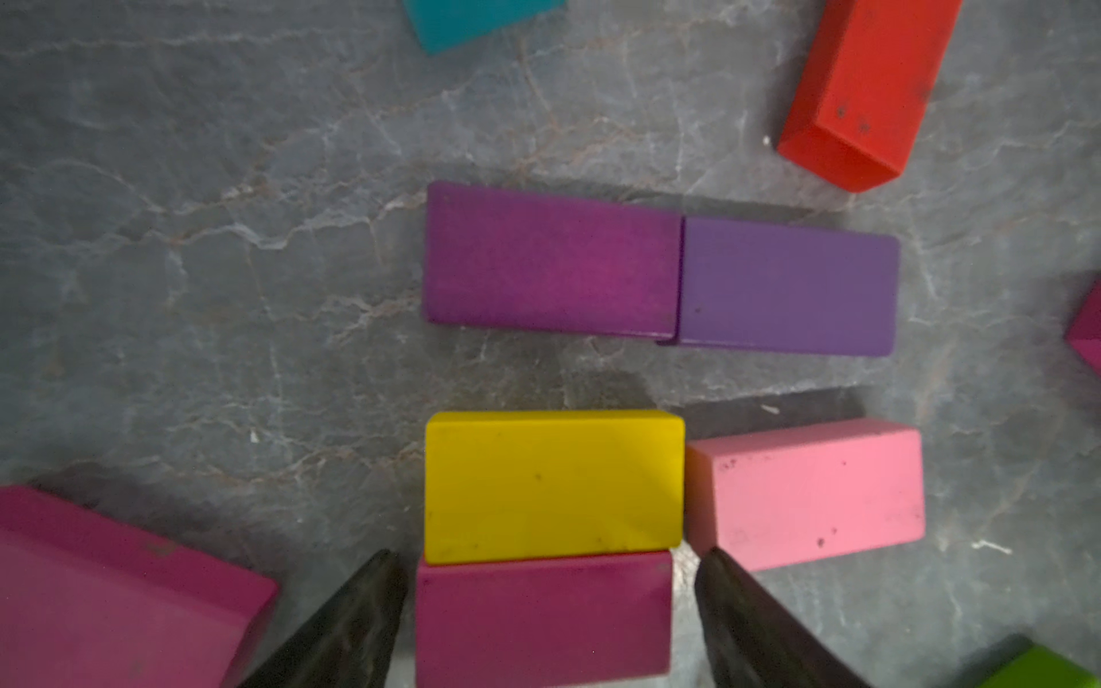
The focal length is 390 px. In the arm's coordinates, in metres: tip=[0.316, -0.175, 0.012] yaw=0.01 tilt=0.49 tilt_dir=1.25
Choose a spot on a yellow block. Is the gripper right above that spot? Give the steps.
Yellow block: at (554, 485)
Spot straight below the gripper: (546, 565)
Offset right in the image: about 0.000 m
Offset up in the image: about 0.021 m
Image right, in the arm's axes = (cos(yaw), sin(yaw)) = (cos(0.01), sin(0.01)) = (1.000, 0.010)
Image up, in the arm's axes = (-sin(yaw), cos(yaw)) = (-0.010, 1.000)
Move = offset right * image right + offset up * image up = 0.000 * (1.000, 0.010) + 0.021 * (-0.010, 1.000) = (0.000, 0.021) m
Target = tip + move = (0.316, -0.175) + (0.000, 0.021) = (0.316, -0.154) m
Distance to move = sqrt(0.000^2 + 0.021^2) = 0.021 m
Lined up (within 0.02 m)? 0.021 >= 0.02, so no
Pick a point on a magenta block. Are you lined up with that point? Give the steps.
Magenta block: at (542, 620)
Spot straight below the gripper: (546, 565)
Offset right in the image: about -0.002 m
Offset up in the image: about -0.008 m
Image right, in the arm's axes = (cos(yaw), sin(yaw)) = (cos(0.01), sin(0.01)) = (1.000, 0.010)
Image up, in the arm's axes = (-sin(yaw), cos(yaw)) = (-0.010, 1.000)
Move = offset right * image right + offset up * image up = -0.002 * (1.000, 0.010) + (-0.008) * (-0.010, 1.000) = (-0.002, -0.008) m
Target = tip + move = (0.316, -0.175) + (-0.002, -0.008) = (0.314, -0.183) m
Distance to move = sqrt((-0.002)^2 + (-0.008)^2) = 0.008 m
Lined up (within 0.02 m)? 0.008 < 0.02, so yes
